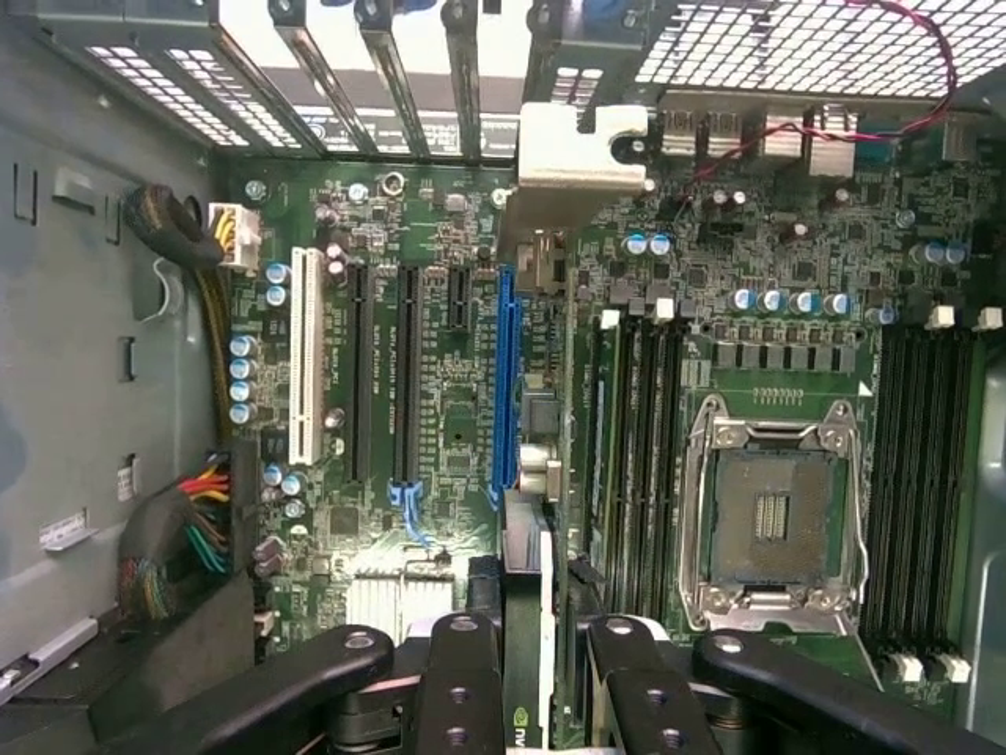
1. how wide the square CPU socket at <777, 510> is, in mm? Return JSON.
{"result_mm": 56}
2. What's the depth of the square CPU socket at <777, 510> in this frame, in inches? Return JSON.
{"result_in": 10.4}
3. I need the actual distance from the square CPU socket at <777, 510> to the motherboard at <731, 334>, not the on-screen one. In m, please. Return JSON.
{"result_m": 0.078}
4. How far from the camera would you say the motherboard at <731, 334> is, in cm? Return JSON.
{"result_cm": 26.0}
